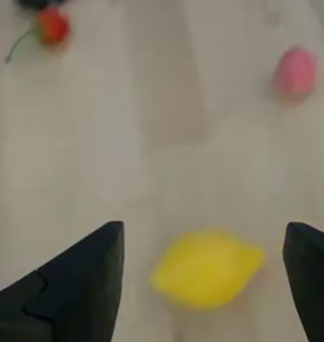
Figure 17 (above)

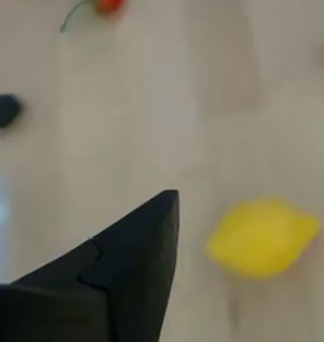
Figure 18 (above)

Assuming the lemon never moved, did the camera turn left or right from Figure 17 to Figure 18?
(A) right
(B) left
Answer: B
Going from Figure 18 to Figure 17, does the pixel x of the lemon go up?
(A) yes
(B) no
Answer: B
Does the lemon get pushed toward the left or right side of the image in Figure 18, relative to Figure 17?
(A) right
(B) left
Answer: A
